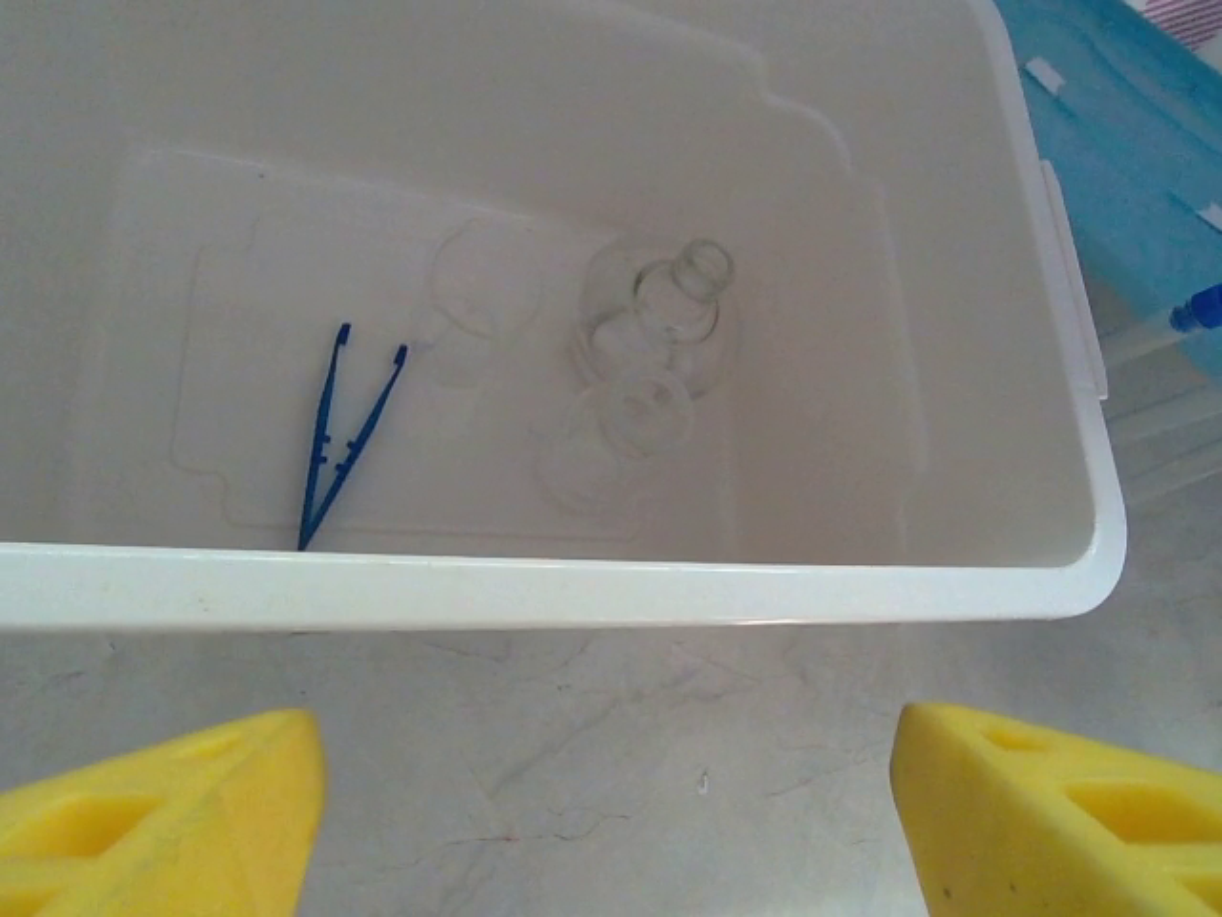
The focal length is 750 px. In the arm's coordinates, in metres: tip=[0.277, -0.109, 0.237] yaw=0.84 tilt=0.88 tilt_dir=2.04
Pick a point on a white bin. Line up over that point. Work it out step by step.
White bin: at (239, 176)
Spot straight below the gripper: (369, 739)
Error right in the picture ≈ -0.078 m
Error up in the picture ≈ 0.228 m
Picture right, in the arm's axes = (cos(yaw), sin(yaw)) = (cos(0.84), sin(0.84)) = (0.667, 0.745)
Picture up, in the arm's axes = (-sin(yaw), cos(yaw)) = (-0.745, 0.667)
Move = error right × picture right + error up × picture up = -0.078 × (0.667, 0.745) + 0.228 × (-0.745, 0.667) = (-0.222, 0.094) m
Target = tip + move = (0.277, -0.109) + (-0.222, 0.094) = (0.055, -0.015) m
Distance to move = √((-0.222)² + 0.094²) = 0.241 m
Lined up to begin with (within 0.02 m)? 0.241 ≥ 0.02, so no
